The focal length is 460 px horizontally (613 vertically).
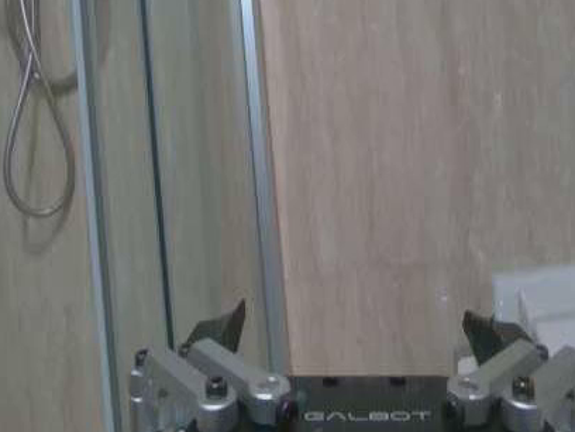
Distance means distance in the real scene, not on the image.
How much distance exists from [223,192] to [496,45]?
530 mm

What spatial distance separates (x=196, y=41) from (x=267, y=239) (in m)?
0.308

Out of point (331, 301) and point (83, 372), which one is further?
point (83, 372)

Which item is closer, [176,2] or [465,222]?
[176,2]

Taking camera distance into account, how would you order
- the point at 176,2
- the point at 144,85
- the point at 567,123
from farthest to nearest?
the point at 567,123 → the point at 176,2 → the point at 144,85

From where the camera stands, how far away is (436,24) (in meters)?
0.819

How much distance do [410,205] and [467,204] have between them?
0.101 meters

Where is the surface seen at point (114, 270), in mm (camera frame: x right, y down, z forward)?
(-172, 40, 482)

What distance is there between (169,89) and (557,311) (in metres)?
0.519

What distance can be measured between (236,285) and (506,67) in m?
0.569

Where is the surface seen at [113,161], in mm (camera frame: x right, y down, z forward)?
(-176, -42, 484)

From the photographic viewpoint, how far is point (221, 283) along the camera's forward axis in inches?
29.77

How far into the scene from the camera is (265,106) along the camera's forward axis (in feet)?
2.919

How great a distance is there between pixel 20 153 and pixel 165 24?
611 mm

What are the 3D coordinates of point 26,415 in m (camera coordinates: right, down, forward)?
(-0.543, 0.310, 1.037)

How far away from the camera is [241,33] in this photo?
34.36 inches

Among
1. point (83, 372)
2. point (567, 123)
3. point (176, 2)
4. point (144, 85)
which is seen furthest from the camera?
point (83, 372)

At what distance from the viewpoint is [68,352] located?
3.318 ft

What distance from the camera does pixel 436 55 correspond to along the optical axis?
0.818 meters

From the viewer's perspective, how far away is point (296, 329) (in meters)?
0.864

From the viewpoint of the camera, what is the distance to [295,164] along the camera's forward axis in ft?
2.880

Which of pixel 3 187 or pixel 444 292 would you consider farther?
pixel 3 187

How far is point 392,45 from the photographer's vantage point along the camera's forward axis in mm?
839
